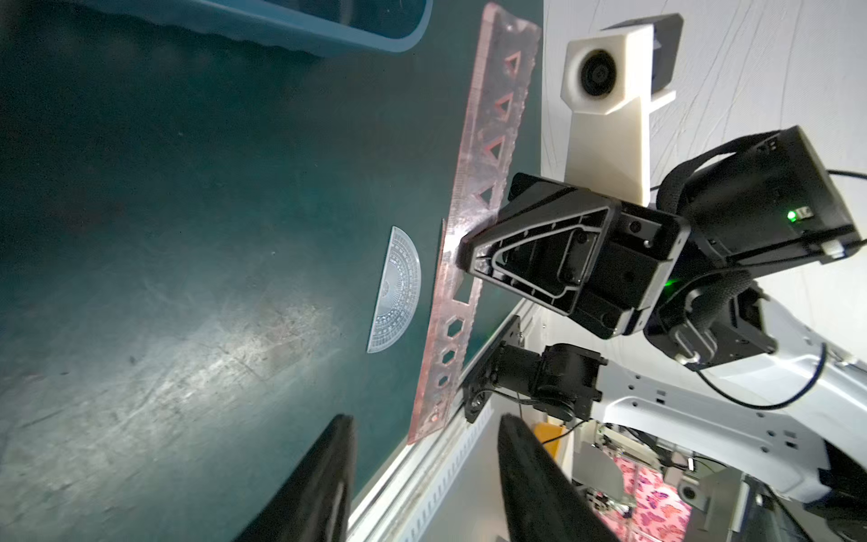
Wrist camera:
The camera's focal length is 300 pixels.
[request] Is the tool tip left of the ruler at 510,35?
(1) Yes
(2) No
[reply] 1
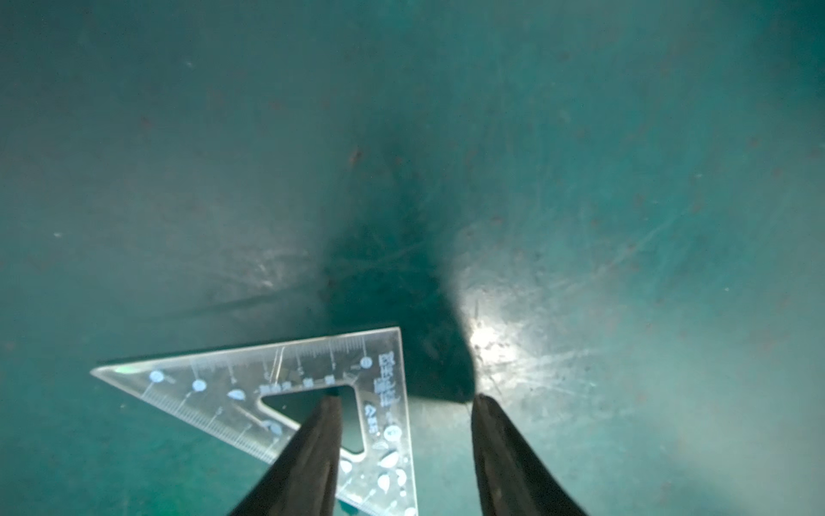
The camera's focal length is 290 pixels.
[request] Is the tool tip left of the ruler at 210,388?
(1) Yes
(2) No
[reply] 2
